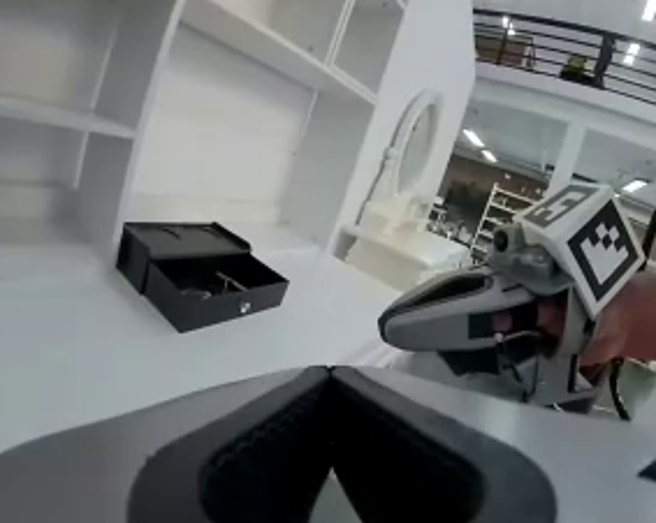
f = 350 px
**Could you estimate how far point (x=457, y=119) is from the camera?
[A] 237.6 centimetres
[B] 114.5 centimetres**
A

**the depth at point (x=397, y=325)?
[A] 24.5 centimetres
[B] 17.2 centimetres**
A

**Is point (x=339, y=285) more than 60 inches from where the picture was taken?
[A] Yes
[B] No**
B

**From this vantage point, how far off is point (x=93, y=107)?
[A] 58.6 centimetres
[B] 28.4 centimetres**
A

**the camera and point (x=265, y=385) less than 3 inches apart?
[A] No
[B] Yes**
A

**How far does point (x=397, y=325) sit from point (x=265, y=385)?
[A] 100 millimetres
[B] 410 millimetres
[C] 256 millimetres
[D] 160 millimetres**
D

